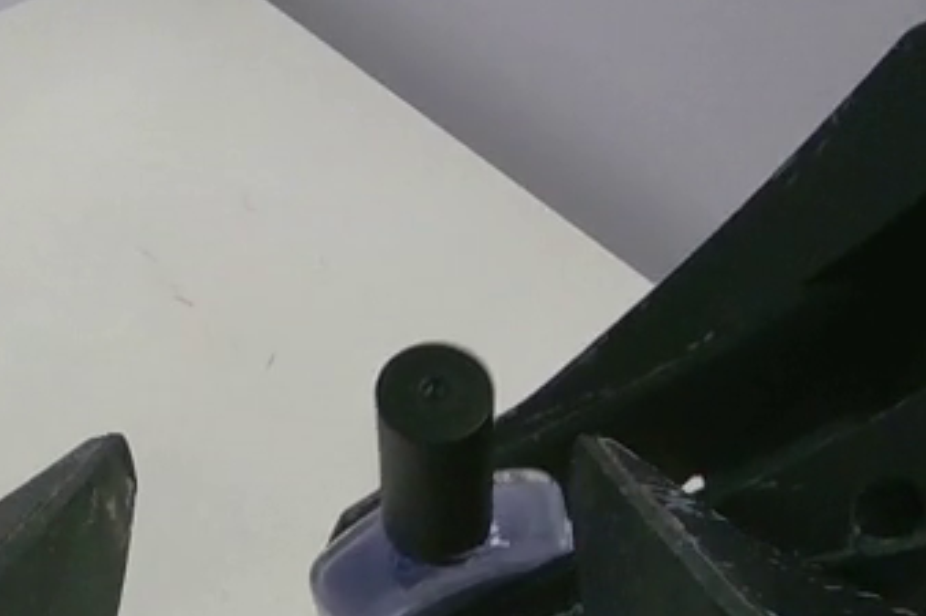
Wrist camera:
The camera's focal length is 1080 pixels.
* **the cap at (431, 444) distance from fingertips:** 2.3 cm
